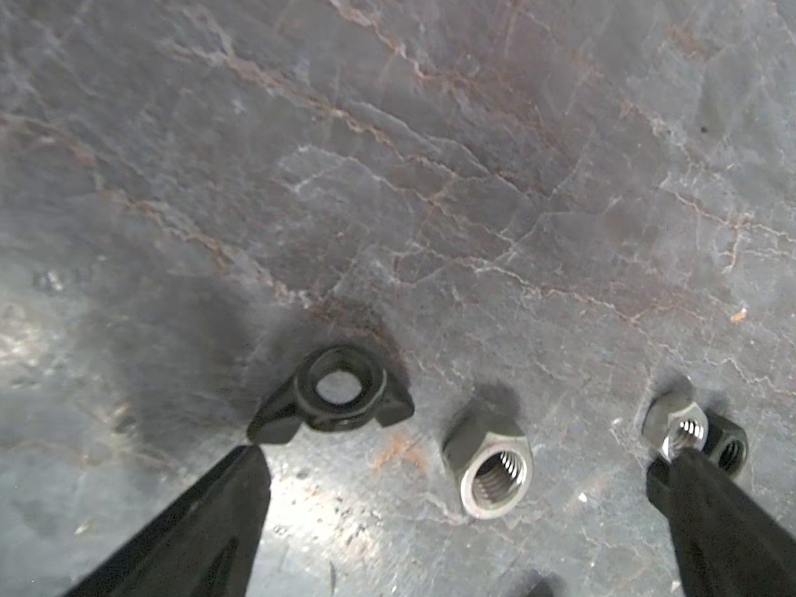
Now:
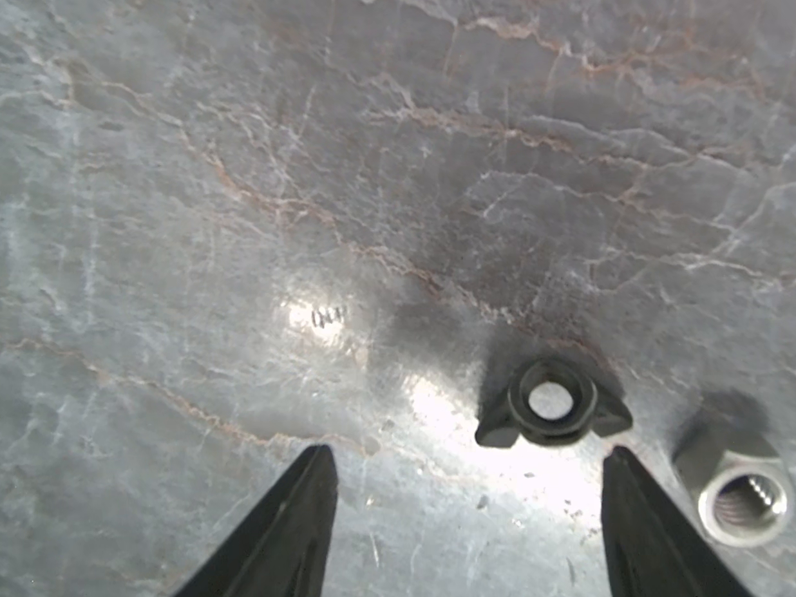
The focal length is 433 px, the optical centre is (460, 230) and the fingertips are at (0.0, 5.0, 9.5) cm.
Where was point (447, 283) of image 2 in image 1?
[240, 257]
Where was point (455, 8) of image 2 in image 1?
out of view
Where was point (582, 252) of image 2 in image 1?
[389, 244]
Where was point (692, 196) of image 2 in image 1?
[487, 208]
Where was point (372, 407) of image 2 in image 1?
[109, 402]
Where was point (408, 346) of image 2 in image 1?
[177, 326]
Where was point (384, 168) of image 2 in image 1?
[181, 112]
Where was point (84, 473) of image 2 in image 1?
out of view
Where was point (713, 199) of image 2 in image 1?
[502, 215]
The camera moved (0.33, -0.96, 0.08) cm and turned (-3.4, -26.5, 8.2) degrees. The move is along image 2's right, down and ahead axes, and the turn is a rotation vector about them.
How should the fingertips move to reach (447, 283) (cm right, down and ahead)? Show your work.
In image 1: (240, 257)
Lens distortion: small
Corrected for the turn = (240, 257) rotated by (3.4, 26.5, -8.2) degrees = (460, 244)
Disparity in y = 244 - 283 = -39 px
Pixels from centre = 244 - 230 = 14 px
Depth = (focal length * move down - pixels from centre * move ahead) / disparity = (433 * (-0.96) - 14 * 0.08) / (-39) = (-415.68 - 1.12) / (-39) = -416.8 / (-39) = 10.7 cm
Right of the camera = (x - centre x) * depth / focal length = (447 - 460) * 10.7 / 433 = -0.3 cm
Down from the camera = (y - centre y) * depth / focal length = (283 - 230) * 10.7 / 433 = 1.3 cm
Offset = (right, down, depth) - fingertips = (-0.3, 1.3, 10.7) - (0.0, 5.0, 9.5) = (-0.3, -3.7, 1.2) cm
Between the fingers? no
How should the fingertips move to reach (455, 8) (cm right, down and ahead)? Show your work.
In image 1: out of view, so can't triangulate
Depth by eye: about 9.9 cm
Right of the camera: about -0.1 cm
Down from the camera: about -4.7 cm
Offset = (right, down, depth) - fingertips = (-0.1, -4.7, 9.9) - (0.0, 5.0, 9.5) = (-0.1, -9.7, 0.4) cm
Between the fingers? no
